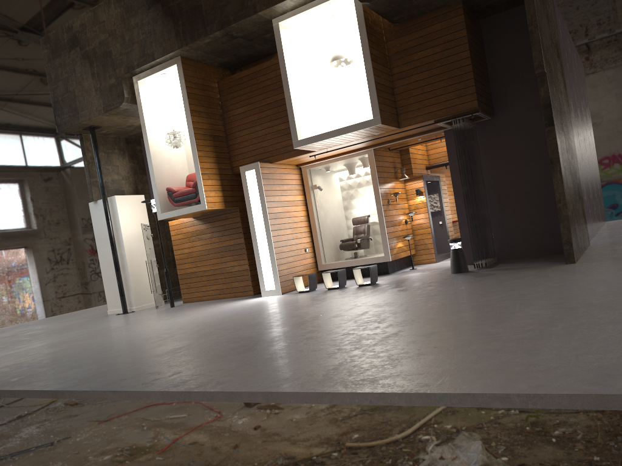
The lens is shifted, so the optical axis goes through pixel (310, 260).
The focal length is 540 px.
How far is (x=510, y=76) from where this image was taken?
11060mm

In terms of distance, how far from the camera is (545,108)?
8.98m

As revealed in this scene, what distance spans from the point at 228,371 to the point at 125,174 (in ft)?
40.1

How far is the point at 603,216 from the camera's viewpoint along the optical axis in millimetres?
18417

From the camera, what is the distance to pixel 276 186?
12.7 m

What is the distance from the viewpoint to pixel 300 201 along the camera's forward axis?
44.5 ft

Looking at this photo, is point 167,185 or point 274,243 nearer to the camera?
point 274,243

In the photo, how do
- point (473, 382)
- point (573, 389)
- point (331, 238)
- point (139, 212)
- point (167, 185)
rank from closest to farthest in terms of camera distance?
point (573, 389)
point (473, 382)
point (167, 185)
point (331, 238)
point (139, 212)

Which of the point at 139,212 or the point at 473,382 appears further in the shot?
the point at 139,212

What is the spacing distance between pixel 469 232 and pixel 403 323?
5149 millimetres

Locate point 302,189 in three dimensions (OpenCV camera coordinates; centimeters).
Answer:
(-22, -179, 1368)

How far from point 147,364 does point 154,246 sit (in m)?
10.7

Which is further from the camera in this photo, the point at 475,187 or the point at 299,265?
the point at 299,265

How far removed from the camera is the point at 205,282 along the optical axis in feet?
46.5

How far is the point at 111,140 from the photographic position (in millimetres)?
15647

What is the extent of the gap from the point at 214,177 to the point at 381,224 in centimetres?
411

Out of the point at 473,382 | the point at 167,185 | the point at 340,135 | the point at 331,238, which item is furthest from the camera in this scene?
the point at 331,238

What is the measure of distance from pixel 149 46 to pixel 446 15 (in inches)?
260

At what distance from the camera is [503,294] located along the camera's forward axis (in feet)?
23.1

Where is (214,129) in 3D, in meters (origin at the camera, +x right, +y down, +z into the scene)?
(-2.32, -3.12, 12.88)

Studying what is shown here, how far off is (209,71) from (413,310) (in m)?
8.81

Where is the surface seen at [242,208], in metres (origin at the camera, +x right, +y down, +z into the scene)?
(-1.71, -1.29, 13.43)

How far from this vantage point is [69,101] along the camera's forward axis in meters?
13.9
